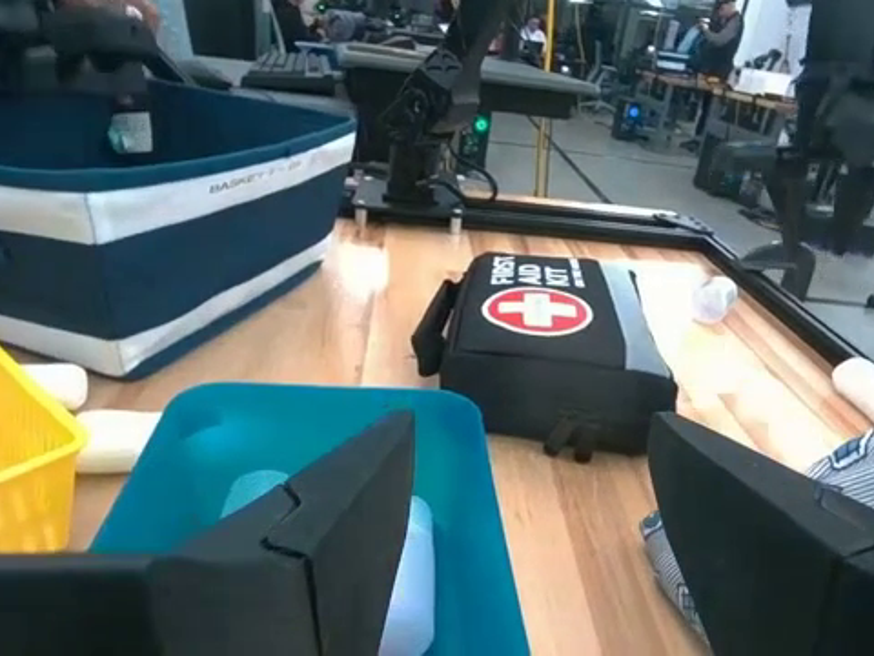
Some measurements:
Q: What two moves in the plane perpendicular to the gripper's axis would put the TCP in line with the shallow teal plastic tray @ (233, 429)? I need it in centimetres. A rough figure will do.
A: 12 centimetres to the left and 8 centimetres down
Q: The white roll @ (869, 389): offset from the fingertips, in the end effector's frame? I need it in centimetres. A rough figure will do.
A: 27 centimetres to the right, 13 centimetres down and 29 centimetres forward
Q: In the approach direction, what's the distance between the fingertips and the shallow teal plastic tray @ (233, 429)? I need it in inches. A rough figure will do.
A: 5 inches
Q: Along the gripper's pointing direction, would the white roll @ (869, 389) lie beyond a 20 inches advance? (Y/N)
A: N
